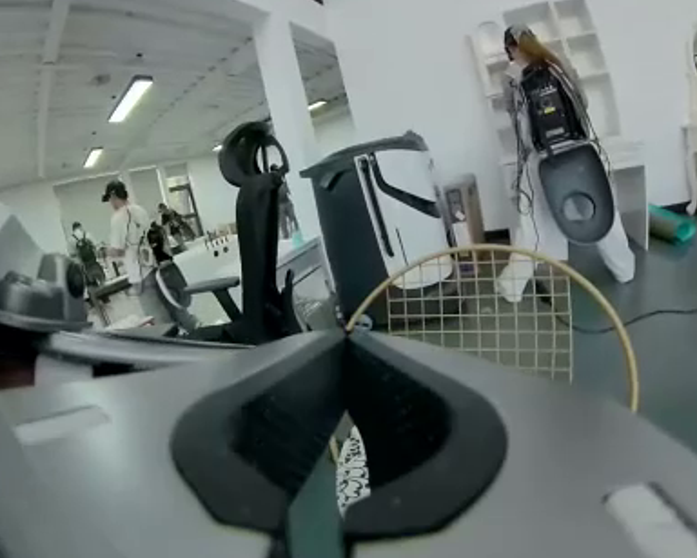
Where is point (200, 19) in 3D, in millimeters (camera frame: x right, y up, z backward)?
(-1297, 2087, -1458)

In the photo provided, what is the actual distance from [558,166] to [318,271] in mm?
1714

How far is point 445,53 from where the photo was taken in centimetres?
170.4

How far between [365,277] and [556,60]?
150.1 centimetres

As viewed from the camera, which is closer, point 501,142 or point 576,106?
point 576,106

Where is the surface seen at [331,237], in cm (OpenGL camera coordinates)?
(-9.6, 22.8, -151.1)

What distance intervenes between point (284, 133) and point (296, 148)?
0.171m

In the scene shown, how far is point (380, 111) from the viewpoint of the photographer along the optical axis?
224.8 cm

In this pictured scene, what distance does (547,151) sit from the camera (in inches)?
40.21

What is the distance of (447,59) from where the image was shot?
172.2 centimetres

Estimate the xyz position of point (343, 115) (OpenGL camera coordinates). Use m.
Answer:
(-0.082, 2.919, -4.346)

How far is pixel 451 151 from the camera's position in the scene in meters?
2.102

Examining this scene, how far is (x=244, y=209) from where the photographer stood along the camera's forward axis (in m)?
0.515

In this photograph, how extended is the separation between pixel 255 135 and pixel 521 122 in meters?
1.232

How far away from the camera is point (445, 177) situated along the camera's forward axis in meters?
2.228

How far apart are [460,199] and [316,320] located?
1306 millimetres

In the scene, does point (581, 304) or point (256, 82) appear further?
point (256, 82)

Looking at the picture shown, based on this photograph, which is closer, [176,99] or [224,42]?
[224,42]

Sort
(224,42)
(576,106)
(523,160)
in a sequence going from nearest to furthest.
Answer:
(576,106) < (523,160) < (224,42)

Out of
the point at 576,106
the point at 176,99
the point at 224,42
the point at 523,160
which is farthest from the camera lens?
the point at 176,99

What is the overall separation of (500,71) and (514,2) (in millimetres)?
635

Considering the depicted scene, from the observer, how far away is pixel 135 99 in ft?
6.444

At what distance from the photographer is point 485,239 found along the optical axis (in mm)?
2256
